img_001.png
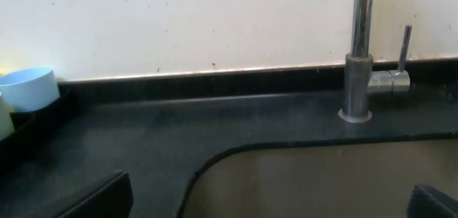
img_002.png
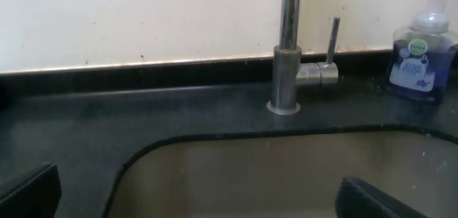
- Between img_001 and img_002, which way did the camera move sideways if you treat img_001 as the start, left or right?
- right
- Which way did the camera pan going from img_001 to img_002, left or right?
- right
